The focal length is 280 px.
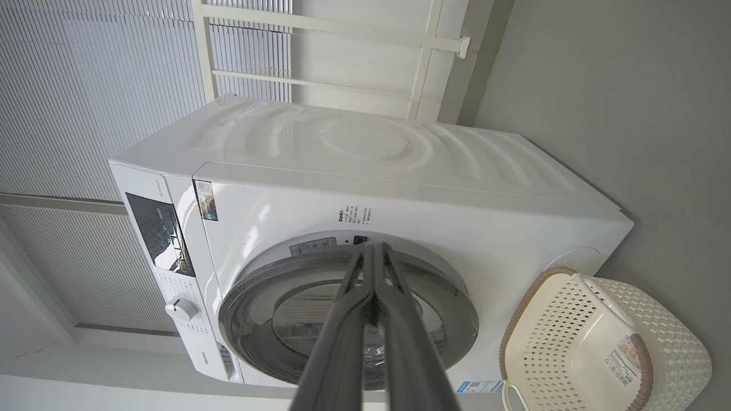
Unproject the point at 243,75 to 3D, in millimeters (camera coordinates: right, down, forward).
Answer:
(-472, -498, 1076)

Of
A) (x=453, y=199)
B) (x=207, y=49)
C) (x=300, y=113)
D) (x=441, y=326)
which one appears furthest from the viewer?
(x=207, y=49)

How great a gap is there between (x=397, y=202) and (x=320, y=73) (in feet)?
2.931

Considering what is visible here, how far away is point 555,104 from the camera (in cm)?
64.0

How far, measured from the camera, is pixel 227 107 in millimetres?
591

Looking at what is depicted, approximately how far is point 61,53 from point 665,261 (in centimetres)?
182.7

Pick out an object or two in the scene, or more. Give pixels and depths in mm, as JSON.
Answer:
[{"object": "white railing", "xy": [320, 23], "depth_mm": 965}]

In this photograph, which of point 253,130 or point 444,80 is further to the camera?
point 444,80

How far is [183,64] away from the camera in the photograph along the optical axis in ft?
3.425

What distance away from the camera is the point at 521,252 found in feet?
1.485

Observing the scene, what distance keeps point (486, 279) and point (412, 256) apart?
0.549 feet

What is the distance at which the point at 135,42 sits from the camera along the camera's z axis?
0.995m

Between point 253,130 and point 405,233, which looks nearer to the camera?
point 405,233

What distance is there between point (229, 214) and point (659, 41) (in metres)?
0.713

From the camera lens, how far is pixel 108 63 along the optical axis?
40.28 inches

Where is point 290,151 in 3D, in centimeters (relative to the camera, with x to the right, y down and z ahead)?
(-12.3, -8.6, 46.2)

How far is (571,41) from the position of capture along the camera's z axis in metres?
0.600

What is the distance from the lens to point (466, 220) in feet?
1.360
